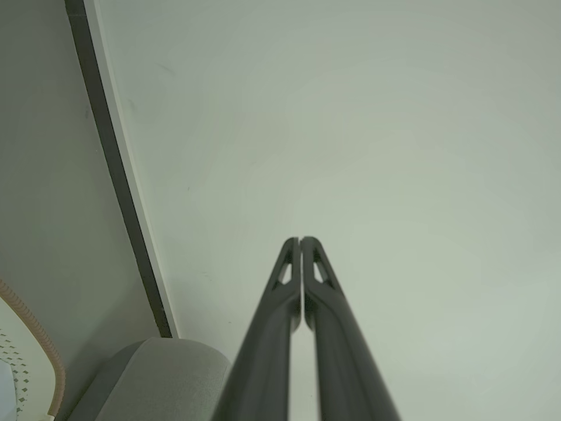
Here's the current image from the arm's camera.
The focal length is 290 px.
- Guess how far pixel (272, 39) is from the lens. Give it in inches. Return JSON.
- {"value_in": 23.5}
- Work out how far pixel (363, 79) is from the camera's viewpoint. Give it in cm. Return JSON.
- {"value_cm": 61.4}
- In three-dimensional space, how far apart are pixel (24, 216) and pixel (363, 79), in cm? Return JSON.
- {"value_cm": 71.0}
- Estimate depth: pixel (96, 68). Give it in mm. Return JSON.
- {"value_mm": 638}
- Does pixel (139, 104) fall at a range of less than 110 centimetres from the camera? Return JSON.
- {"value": true}
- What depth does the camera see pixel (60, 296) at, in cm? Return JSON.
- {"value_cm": 59.3}
